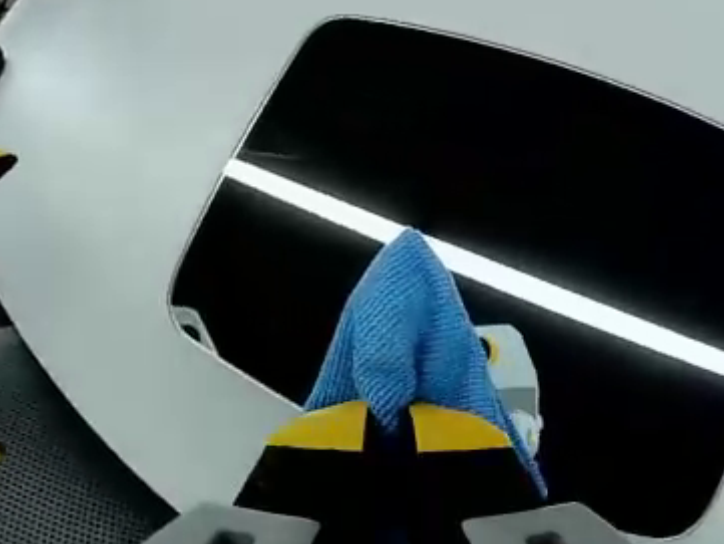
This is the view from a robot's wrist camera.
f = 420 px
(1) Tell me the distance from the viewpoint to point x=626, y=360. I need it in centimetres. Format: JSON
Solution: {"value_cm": 11.8}
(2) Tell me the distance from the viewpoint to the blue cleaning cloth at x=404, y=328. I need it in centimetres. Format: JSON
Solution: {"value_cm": 10.5}
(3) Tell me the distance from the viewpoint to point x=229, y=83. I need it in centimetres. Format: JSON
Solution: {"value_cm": 18.7}
